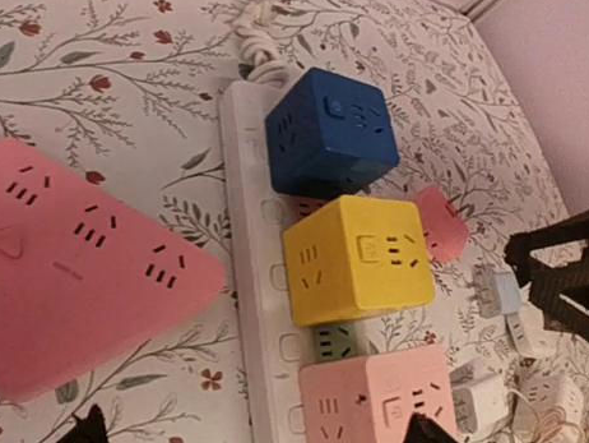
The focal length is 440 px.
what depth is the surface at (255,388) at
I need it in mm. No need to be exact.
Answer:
234 mm.
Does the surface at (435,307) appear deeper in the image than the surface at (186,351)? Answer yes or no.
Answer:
Yes.
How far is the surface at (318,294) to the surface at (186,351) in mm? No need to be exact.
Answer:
83 mm.
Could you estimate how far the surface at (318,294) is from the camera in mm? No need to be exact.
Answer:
226 mm.
